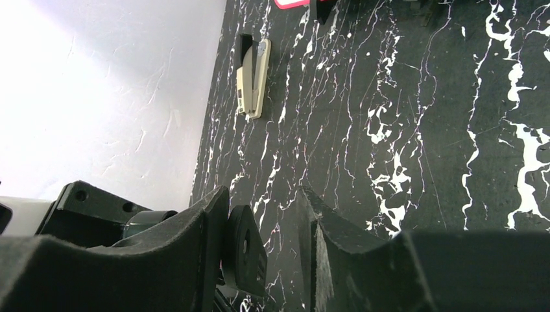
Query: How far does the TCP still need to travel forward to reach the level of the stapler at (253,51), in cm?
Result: 39.5
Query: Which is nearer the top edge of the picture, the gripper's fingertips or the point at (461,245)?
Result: the gripper's fingertips
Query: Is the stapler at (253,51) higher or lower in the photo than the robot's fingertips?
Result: higher
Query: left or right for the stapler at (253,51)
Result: left
